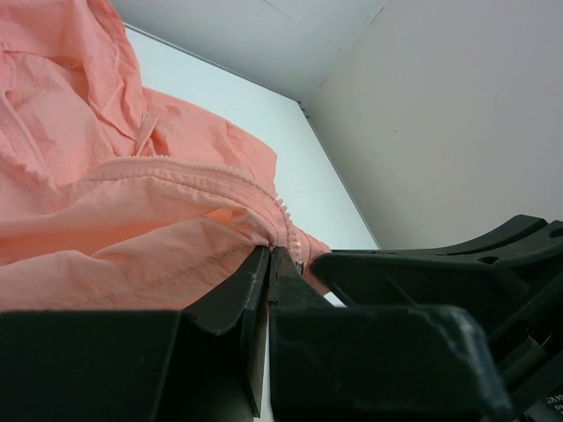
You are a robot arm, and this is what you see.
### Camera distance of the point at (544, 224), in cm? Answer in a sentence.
The point at (544, 224) appears at a camera distance of 17.3 cm.

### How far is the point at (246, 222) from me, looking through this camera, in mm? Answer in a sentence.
The z-distance from the camera to the point at (246, 222) is 141 mm.

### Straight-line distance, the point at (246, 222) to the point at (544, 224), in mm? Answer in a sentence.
The point at (544, 224) lies at a distance from the point at (246, 222) of about 152 mm.

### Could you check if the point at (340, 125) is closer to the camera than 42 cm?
no

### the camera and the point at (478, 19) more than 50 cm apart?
yes

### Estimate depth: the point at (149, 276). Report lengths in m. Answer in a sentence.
The estimated depth of the point at (149, 276) from the camera is 0.153 m.

